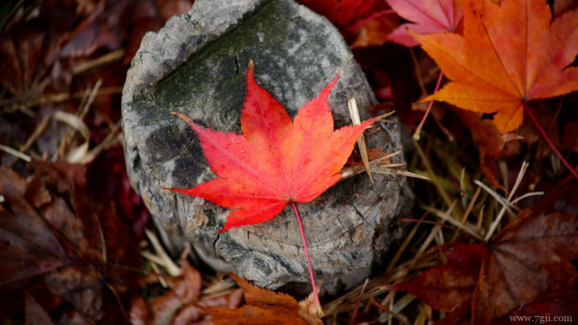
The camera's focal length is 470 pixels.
How long is it, the maple leaf stem @ (308,262)?

1.5 inches

Report the longest visible dimension of the dry grass blade @ (361,137).

1.2 inches

